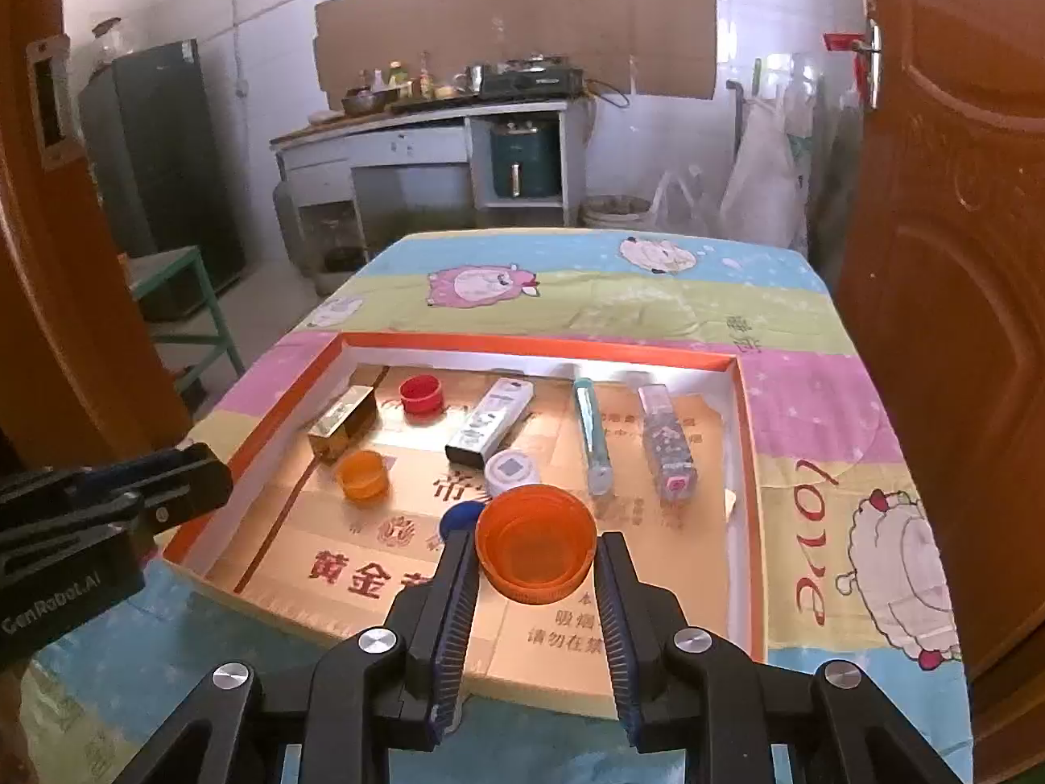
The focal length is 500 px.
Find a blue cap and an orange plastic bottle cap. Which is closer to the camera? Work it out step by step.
Blue cap: pixel (452, 513), depth ≈ 24.8 cm
Orange plastic bottle cap: pixel (538, 535), depth ≈ 12.4 cm
Depths: 12.4 < 24.8
Closer: orange plastic bottle cap
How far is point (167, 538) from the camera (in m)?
0.25
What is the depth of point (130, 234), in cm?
167.9
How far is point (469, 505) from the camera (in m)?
0.25
